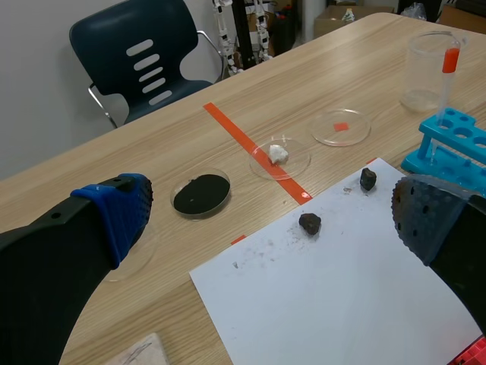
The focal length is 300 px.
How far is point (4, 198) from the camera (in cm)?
51.3
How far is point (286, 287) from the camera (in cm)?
31.6
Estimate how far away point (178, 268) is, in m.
0.356
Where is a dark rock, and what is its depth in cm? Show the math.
Pixel: (309, 220)
Opposite edges: (299, 218), (319, 228)
Span in the image = √((319 - 299)² + (228 - 218)²) = 22 px
Actual span ≈ 2.5 cm
Distance from the camera = focal length · actual span / span in the image = 300 · 2.5 / 22 = 34.1 cm
